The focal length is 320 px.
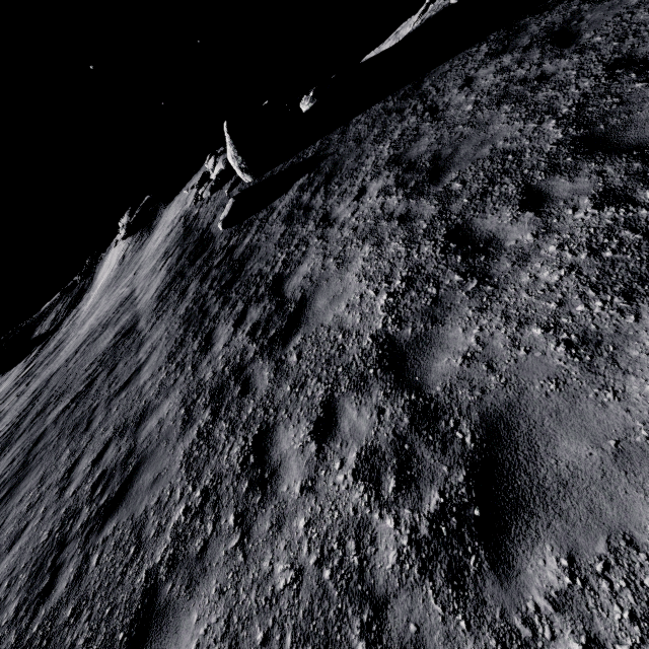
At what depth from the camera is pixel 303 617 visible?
8.93 ft

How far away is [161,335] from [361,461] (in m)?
8.31

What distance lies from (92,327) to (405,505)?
1831cm

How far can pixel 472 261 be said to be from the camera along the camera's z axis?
435 centimetres

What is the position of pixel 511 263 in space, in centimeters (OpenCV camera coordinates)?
(229, -75, 398)

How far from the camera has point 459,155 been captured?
20.6ft

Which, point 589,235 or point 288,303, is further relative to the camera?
point 288,303

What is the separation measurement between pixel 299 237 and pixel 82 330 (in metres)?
15.6

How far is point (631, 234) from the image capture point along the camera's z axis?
3.32 meters

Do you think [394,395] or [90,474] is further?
[90,474]

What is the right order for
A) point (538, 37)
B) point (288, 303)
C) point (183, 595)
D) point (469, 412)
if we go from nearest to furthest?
point (469, 412) < point (183, 595) < point (288, 303) < point (538, 37)

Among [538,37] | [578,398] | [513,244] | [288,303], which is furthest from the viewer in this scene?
[538,37]

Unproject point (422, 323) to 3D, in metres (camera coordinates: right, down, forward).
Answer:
(1.25, -0.01, 4.13)

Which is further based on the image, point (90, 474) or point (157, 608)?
point (90, 474)

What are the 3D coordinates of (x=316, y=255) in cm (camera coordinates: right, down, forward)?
(-17, -154, 718)

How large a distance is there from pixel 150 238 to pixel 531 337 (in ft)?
77.5

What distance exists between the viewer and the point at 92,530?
5.28m

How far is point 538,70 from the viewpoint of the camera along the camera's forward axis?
6.64m

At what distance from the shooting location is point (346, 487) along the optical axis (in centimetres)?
329

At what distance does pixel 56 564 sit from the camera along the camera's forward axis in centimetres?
524

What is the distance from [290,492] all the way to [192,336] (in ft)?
19.5

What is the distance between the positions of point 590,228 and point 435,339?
2.10 m

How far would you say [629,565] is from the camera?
1916 millimetres
